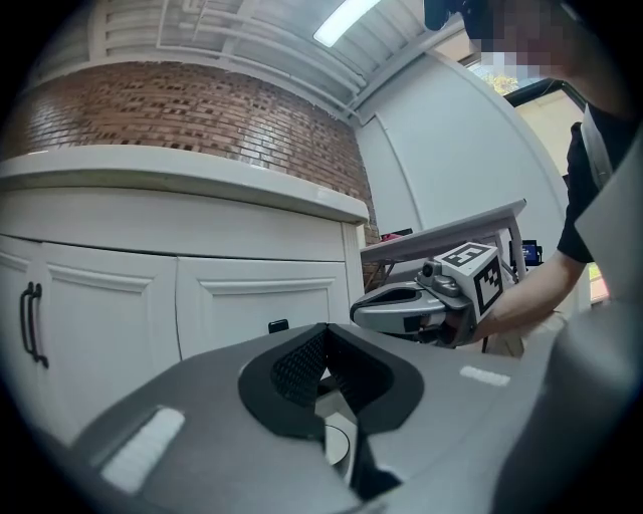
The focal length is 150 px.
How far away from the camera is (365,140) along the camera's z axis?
1729 millimetres

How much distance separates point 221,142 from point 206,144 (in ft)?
0.30

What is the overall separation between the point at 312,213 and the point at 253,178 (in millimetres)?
126

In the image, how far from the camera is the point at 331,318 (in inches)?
10.86

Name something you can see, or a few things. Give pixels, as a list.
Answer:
- cup (338, 447)

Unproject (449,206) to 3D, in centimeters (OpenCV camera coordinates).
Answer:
(128.7, -49.9, 123.5)

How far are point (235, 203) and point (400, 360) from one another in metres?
0.27

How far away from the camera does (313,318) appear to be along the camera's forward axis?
0.26 metres

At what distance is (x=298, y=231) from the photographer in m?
0.27

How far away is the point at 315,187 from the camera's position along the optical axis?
26.8cm

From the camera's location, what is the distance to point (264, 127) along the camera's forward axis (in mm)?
874

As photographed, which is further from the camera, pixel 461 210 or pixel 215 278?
pixel 461 210

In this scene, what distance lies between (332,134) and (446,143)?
1.33m

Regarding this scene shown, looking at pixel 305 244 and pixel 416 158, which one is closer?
pixel 305 244

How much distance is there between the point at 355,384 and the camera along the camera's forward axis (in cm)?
7.5

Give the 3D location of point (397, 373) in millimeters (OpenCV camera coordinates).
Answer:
(31, 49, 49)

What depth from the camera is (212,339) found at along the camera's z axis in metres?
0.16

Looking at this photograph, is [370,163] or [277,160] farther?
[370,163]
